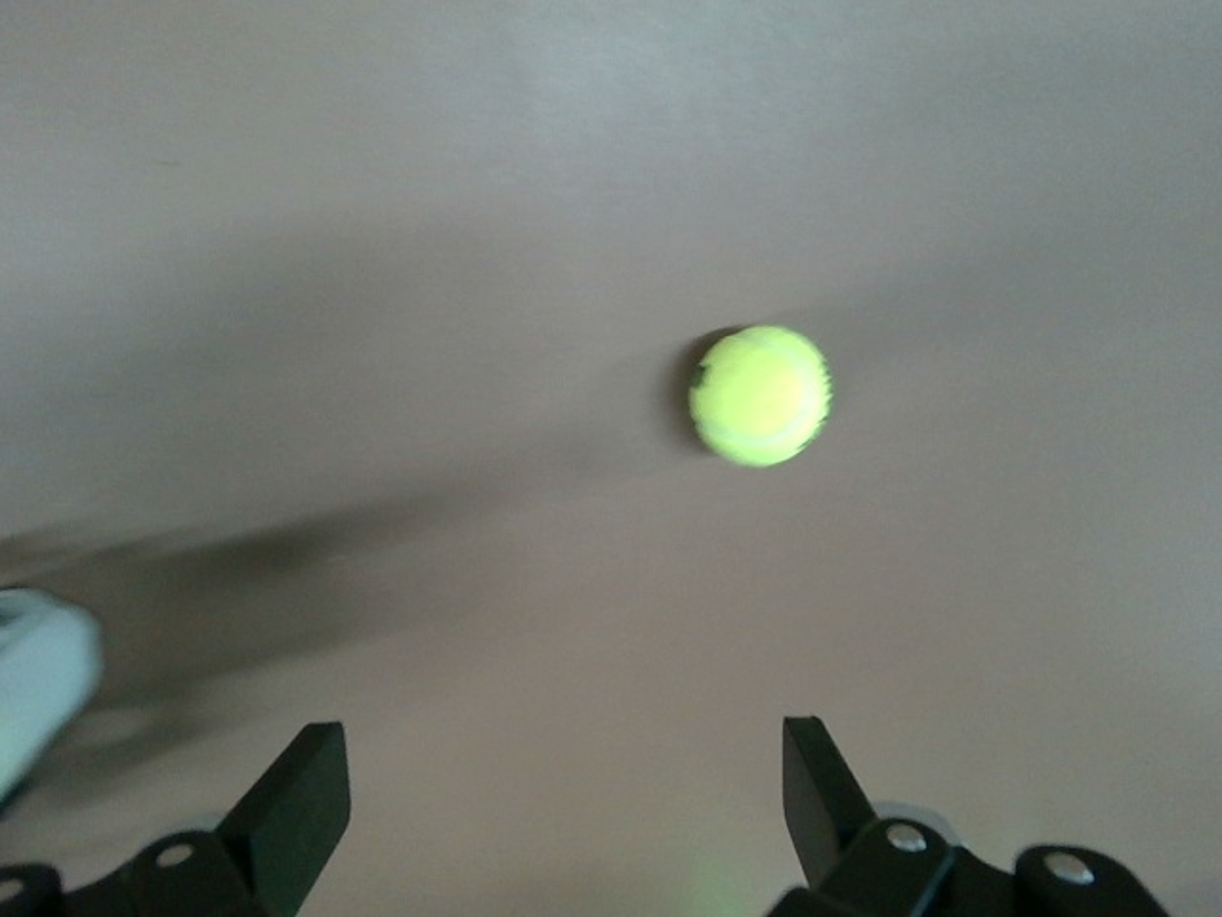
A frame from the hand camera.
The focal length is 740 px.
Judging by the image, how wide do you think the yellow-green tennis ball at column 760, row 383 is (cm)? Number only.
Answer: 6.5
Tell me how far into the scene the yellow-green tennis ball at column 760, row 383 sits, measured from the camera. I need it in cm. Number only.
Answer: 33.2
